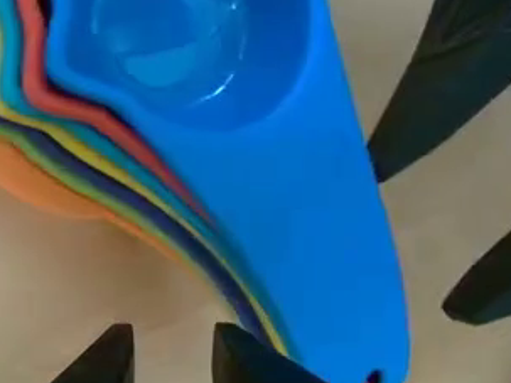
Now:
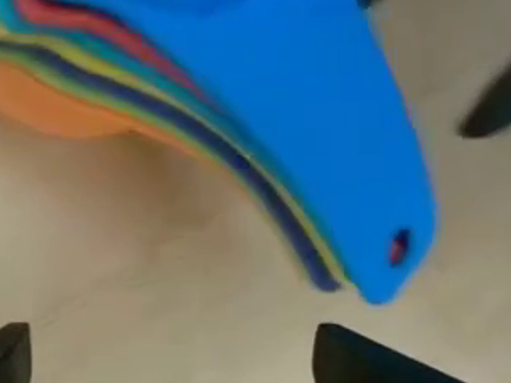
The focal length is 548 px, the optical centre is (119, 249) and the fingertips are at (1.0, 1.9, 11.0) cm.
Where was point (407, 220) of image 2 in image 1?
[381, 362]
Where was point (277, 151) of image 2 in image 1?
[260, 278]
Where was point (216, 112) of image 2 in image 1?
[208, 225]
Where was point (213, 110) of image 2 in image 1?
[204, 223]
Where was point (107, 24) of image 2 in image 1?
[115, 125]
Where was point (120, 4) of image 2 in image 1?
[133, 107]
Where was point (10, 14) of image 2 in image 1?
[16, 95]
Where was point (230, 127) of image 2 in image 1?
[219, 242]
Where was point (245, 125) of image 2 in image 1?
[236, 245]
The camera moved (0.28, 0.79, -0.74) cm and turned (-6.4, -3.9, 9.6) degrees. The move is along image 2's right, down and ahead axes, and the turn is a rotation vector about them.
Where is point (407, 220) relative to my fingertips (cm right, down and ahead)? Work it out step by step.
In image 1: (381, 362)
Lens distortion: small
Without the rotation = (381, 362) rotated by (6.4, 3.9, -9.6) degrees = (435, 253)
Parallax in y = 253 − 220 = 33 px
Pixels from centre = 253 − 249 = 4 px
Depth = (focal length × move down − pixels from centre × move ahead) ÷ parallax = (548 × 0.79 − 4 × (-0.74)) ÷ 33 = (432.92 − (-2.96)) ÷ 33 = 435.88 ÷ 33 = 13.2 cm
Right of the camera = (x − centre x) × depth ÷ focal length = (407 − 119) × 13.2 ÷ 548 = 6.9 cm
Down from the camera = (y − centre y) × depth ÷ focal length = (220 − 249) × 13.2 ÷ 548 = -0.7 cm
Offset = (right, down, depth) − fingertips = (6.9, -0.7, 13.2) − (1.0, 1.9, 11.0) = (5.9, -2.6, 2.2) cm
Between the fingers? no
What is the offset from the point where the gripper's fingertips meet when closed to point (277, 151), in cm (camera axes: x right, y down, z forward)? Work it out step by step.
In image 1: (260, 278)
Lens distortion: small
Without the rotation = (260, 278) rotated by (6.4, 3.9, -9.6) degrees = (299, 189)
Parallax in y = 189 − 151 = 38 px
Pixels from centre = 189 − 249 = -60 px
Depth = (focal length × move down − pixels from centre × move ahead) ÷ parallax = (548 × 0.79 − (-60) × (-0.74)) ÷ 38 = (432.92 − 44.4) ÷ 38 = 388.52 ÷ 38 = 10.2 cm
Right of the camera = (x − centre x) × depth ÷ focal length = (277 − 119) × 10.2 ÷ 548 = 2.9 cm
Down from the camera = (y − centre y) × depth ÷ focal length = (151 − 249) × 10.2 ÷ 548 = -1.8 cm
Offset = (right, down, depth) − fingertips = (2.9, -1.8, 10.2) − (1.0, 1.9, 11.0) = (1.9, -3.7, -0.8) cm
Between the fingers? no
